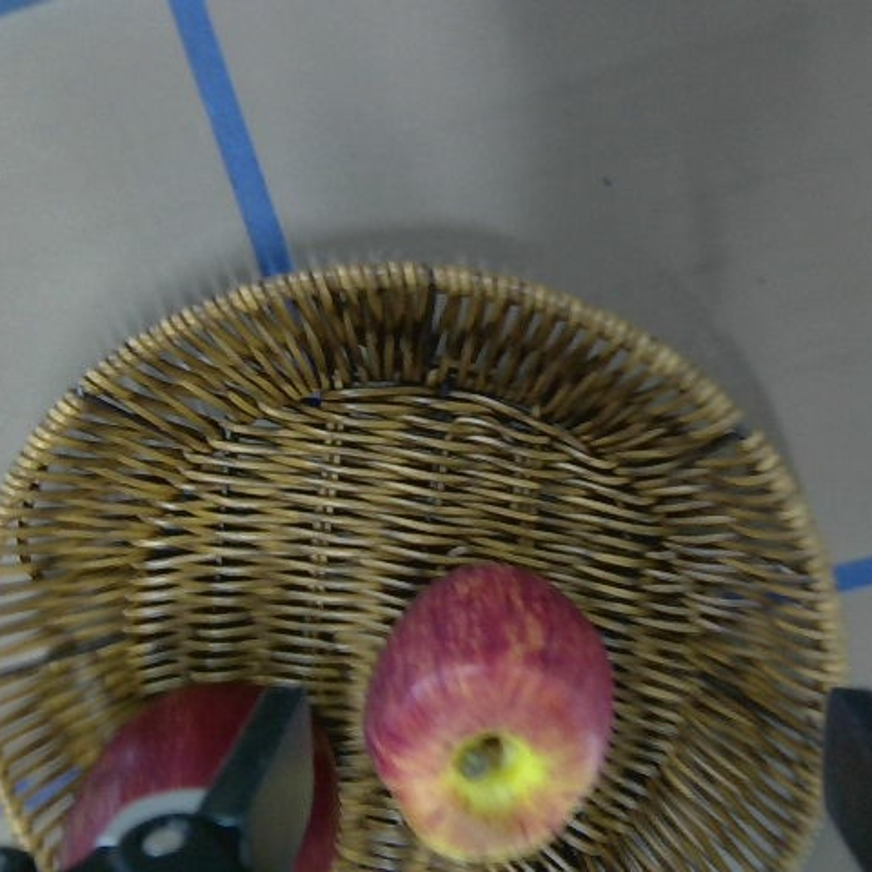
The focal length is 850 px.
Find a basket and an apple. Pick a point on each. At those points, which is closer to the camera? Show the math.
Basket: at (242, 495), depth ≈ 26.3 cm
Apple: at (487, 698), depth ≈ 22.2 cm
Compare the depths: 22.2 < 26.3
Closer to the camera: apple
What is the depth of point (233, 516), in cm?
26.3
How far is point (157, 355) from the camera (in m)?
0.22
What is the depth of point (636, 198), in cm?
25.1
